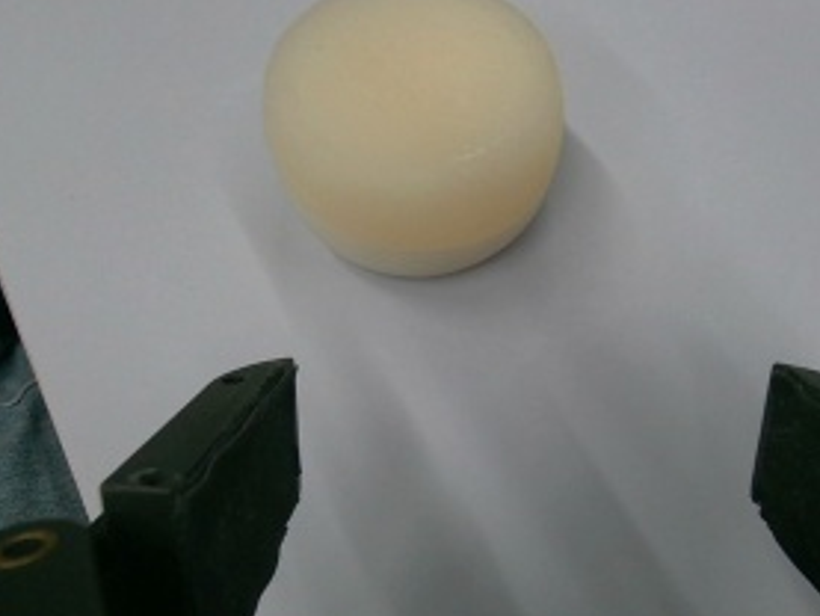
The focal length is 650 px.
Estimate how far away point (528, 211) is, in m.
0.14
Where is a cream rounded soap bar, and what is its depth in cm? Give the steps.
Pixel: (415, 111)
Edges: (267, 134), (560, 134)
Apparent span = 560 - 267 = 293 px
Physical span ≈ 6.2 cm
Distance = focal length · physical span / apparent span = 650 · 6.2 / 293 = 13.8 cm
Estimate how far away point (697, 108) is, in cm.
17.3
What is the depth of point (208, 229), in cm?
16.1
